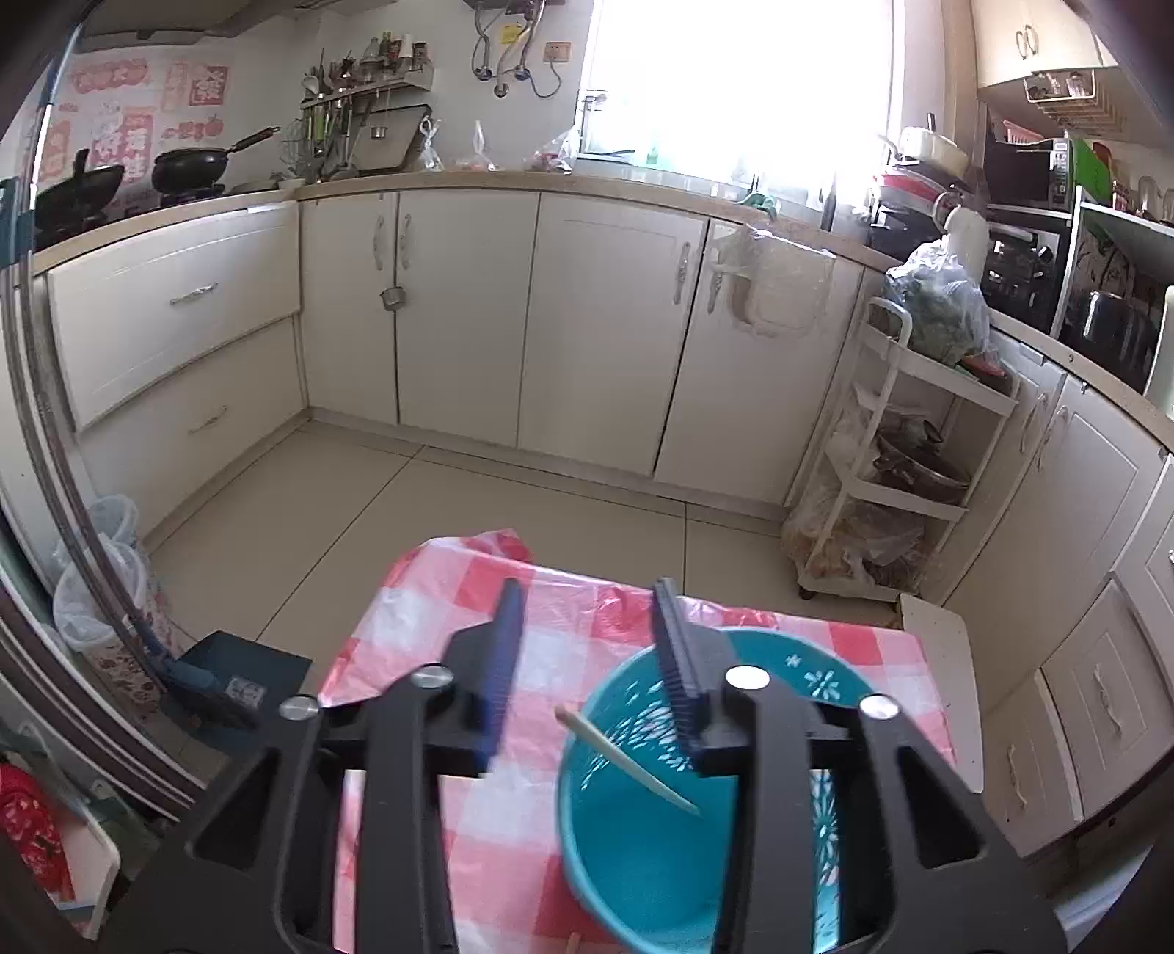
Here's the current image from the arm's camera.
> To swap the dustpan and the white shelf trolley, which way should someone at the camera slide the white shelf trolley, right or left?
left
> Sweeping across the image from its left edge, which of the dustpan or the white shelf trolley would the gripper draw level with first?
the dustpan
